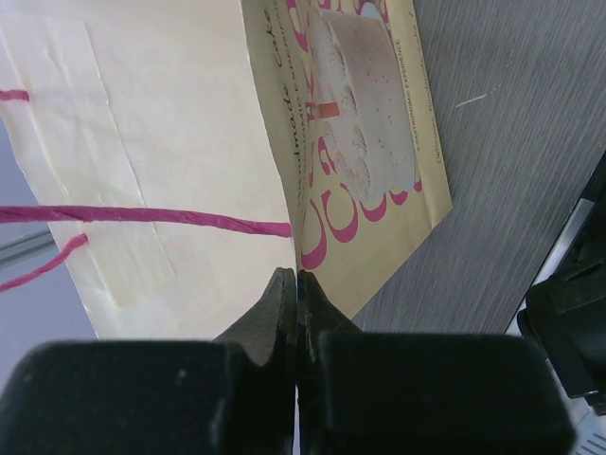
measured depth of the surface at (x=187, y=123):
0.251 metres
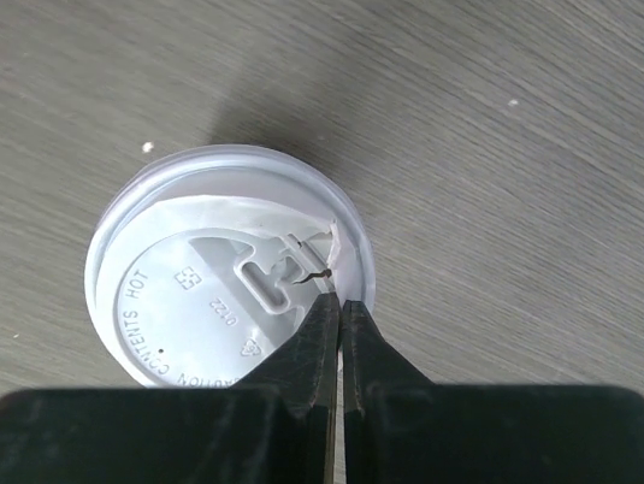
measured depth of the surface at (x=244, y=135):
0.225 metres
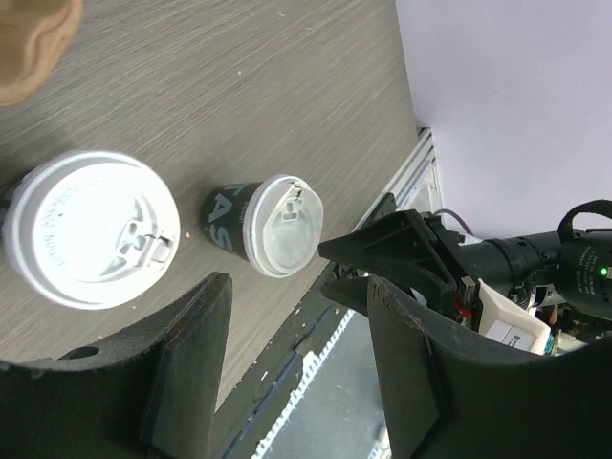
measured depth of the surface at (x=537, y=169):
0.704 metres
